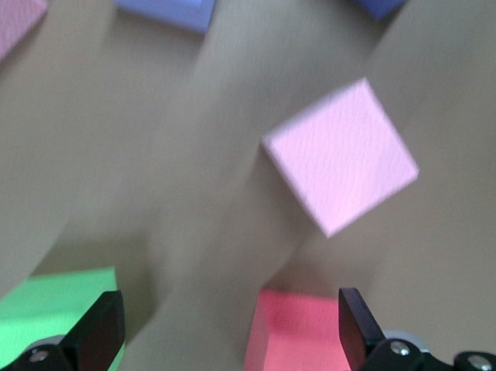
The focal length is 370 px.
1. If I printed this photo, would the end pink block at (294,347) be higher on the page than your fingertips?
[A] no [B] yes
A
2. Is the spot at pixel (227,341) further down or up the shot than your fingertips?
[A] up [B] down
B
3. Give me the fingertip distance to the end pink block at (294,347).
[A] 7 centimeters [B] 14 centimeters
A
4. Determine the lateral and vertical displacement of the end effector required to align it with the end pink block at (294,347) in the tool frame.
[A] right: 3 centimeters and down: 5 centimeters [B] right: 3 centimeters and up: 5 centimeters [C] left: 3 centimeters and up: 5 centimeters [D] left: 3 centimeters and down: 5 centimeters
A
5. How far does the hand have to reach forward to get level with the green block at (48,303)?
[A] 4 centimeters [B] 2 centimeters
A
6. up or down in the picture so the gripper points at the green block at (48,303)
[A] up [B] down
B
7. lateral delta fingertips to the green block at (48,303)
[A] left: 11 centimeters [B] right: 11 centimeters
A
